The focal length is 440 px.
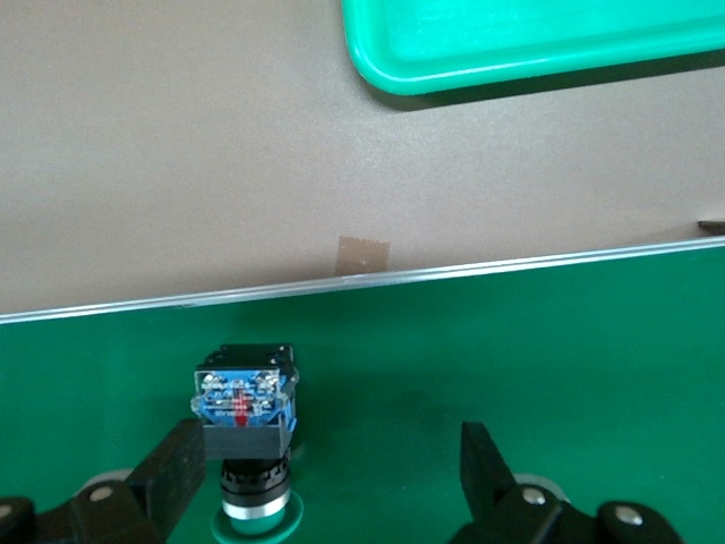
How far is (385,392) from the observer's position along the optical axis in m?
0.197

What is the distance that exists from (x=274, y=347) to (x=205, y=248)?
0.328 feet

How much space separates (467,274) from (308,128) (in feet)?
0.412

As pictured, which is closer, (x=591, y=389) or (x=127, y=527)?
(x=127, y=527)

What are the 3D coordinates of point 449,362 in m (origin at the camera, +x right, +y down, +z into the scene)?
(0.037, 0.039, 0.194)

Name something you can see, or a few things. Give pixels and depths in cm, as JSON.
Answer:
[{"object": "green-capped button", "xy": [244, 409], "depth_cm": 16.8}, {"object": "green tray", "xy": [532, 47], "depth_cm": 22.7}]

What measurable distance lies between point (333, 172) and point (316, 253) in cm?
4.7

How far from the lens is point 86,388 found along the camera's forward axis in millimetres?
204

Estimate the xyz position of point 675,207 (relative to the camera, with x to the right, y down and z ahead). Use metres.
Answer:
(0.173, -0.037, 0.242)

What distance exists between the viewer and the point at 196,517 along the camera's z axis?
21.2 cm

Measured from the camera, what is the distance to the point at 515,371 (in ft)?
0.634

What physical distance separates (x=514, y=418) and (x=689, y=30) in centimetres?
20.8

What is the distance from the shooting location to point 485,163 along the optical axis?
0.800 feet

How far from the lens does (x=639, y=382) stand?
191mm

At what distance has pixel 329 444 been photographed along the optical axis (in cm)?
20.3

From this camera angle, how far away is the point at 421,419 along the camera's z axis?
0.199m

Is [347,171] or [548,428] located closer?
[548,428]

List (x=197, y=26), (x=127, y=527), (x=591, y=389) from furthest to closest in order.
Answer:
1. (x=197, y=26)
2. (x=591, y=389)
3. (x=127, y=527)
